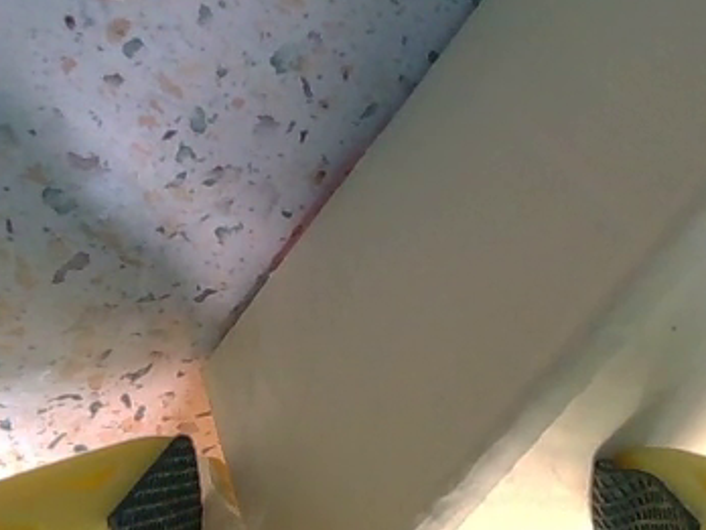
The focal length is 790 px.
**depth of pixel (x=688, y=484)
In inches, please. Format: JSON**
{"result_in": 3.0}

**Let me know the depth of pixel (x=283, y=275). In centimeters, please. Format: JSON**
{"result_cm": 10.1}

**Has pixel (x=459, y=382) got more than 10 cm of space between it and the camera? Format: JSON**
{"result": false}

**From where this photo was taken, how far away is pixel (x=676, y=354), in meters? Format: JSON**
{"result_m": 0.074}

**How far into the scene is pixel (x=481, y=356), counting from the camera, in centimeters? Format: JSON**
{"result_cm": 7.5}

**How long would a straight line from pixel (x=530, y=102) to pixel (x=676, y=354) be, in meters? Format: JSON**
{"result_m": 0.028}

